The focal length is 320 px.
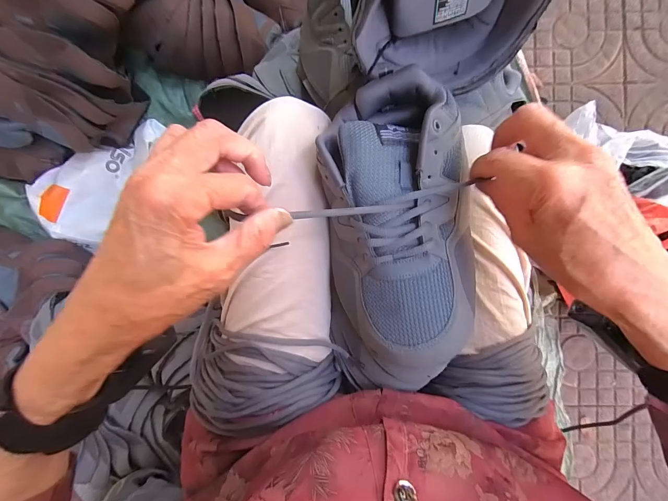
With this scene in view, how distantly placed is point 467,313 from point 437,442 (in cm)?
9.7

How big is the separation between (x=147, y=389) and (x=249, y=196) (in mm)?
617

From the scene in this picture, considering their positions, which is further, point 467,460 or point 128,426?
point 128,426

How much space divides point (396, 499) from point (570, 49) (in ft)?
3.093

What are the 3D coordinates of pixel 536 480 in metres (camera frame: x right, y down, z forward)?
(0.142, 0.161, 0.225)

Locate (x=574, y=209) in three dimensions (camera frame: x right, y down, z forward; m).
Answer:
(0.136, -0.023, 0.183)

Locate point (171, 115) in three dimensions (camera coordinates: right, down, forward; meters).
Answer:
(-0.365, -0.304, 0.722)

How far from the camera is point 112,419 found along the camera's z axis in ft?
1.921

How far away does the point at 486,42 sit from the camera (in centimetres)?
30.6

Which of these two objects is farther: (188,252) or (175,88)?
(175,88)

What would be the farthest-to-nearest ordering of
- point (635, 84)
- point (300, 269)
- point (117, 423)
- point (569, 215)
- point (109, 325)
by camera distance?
point (635, 84) > point (117, 423) > point (300, 269) > point (569, 215) > point (109, 325)

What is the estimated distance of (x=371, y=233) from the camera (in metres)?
0.257

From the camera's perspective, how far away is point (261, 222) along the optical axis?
0.641 ft

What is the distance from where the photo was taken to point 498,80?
1.210 ft

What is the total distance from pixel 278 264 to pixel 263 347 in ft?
0.251

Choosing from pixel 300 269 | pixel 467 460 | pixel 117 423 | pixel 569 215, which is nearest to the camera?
pixel 569 215

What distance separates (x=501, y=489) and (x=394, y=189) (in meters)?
0.214

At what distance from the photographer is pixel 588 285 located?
19.1 centimetres

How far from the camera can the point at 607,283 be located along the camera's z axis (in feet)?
0.610

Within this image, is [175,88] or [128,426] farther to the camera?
[175,88]

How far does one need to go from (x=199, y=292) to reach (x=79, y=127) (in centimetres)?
63.8

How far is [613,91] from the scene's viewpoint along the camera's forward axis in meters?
0.723

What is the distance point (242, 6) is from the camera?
59.5cm
